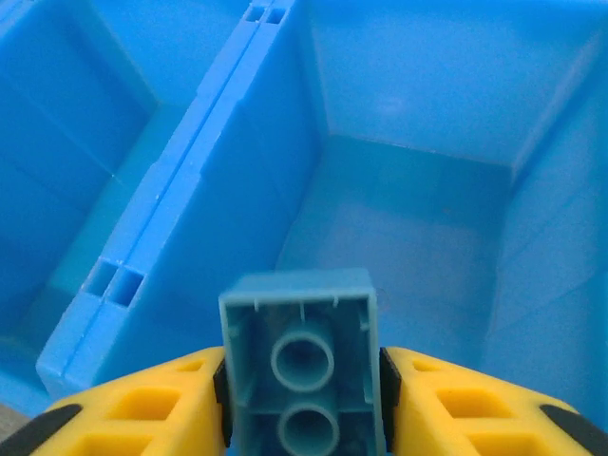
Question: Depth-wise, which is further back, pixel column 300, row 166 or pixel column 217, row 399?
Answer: pixel column 300, row 166

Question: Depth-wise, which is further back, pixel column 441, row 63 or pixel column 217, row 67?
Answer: pixel column 441, row 63

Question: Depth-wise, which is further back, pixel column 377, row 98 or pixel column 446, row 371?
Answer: pixel column 377, row 98

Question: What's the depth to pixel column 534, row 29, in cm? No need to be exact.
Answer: 16 centimetres

